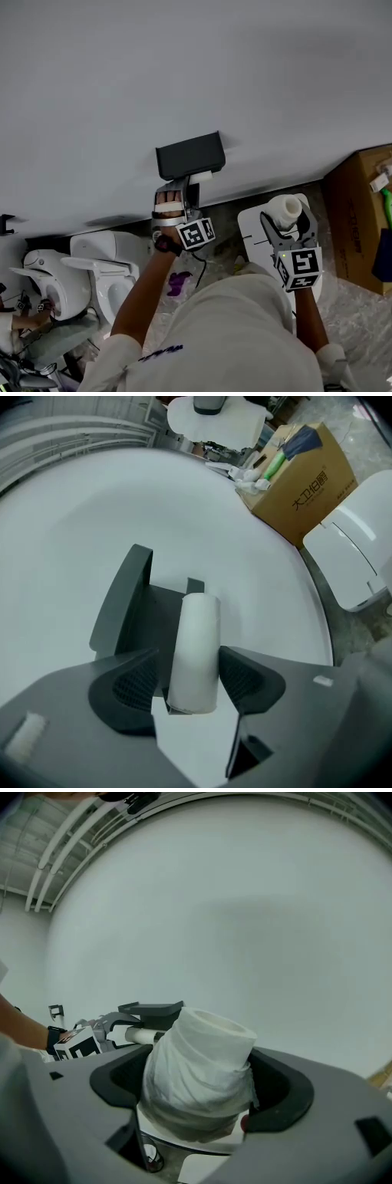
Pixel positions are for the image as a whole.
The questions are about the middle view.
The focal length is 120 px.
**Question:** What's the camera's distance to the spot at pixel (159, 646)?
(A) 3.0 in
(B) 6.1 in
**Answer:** (B) 6.1 in

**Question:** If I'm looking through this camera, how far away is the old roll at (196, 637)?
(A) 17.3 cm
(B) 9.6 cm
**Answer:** (B) 9.6 cm

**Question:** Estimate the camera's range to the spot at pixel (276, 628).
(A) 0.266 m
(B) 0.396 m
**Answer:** (A) 0.266 m

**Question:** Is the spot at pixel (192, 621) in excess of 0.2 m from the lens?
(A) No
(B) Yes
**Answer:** (A) No

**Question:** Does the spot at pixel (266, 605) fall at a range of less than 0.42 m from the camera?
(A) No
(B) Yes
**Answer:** (B) Yes

